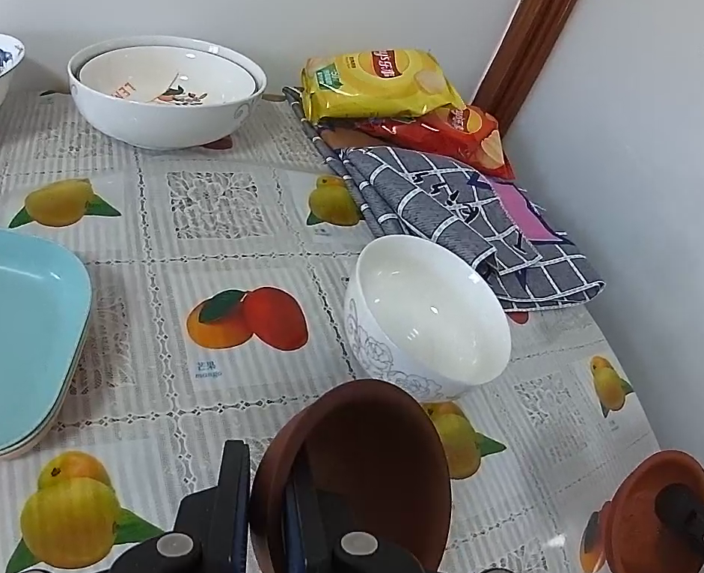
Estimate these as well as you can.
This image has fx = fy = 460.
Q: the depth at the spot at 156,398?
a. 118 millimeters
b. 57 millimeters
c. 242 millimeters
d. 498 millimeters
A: c. 242 millimeters
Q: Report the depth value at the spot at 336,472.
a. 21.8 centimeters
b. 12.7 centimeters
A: b. 12.7 centimeters
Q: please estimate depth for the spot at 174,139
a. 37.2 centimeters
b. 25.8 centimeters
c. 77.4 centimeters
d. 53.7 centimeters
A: a. 37.2 centimeters
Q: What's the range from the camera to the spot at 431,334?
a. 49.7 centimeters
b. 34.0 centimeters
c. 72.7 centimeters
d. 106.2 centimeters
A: b. 34.0 centimeters
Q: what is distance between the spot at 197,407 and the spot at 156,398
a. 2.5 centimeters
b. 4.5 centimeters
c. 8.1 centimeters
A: a. 2.5 centimeters
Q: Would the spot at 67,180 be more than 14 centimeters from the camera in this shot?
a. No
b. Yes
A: b. Yes
